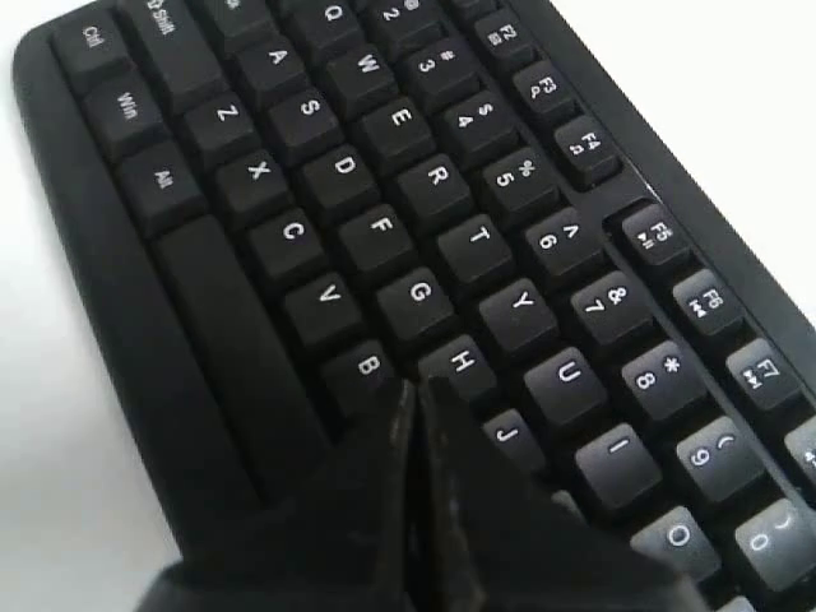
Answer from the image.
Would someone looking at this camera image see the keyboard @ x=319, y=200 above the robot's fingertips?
yes
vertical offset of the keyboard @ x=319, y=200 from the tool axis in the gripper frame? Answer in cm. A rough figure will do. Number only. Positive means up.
4
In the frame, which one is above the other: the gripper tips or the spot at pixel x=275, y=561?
the gripper tips
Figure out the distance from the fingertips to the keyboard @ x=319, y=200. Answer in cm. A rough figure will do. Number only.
7
